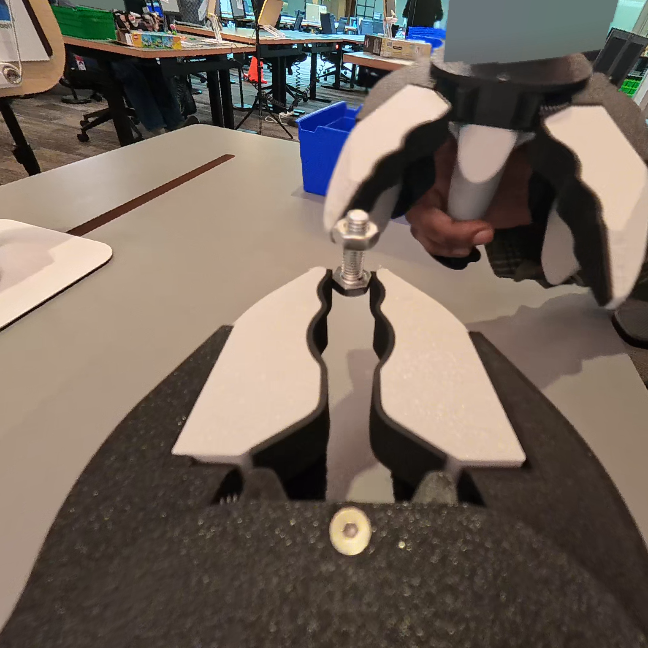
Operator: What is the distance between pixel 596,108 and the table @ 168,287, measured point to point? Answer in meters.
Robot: 0.341 meters
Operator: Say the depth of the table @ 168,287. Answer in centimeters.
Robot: 34.0 centimeters
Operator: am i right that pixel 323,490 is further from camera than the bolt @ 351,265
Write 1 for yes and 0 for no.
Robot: 1
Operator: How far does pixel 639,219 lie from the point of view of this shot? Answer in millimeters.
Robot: 95 millimeters
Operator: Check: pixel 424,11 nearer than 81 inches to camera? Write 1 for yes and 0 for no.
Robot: 0
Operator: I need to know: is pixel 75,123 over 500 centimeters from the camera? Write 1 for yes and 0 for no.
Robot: 0
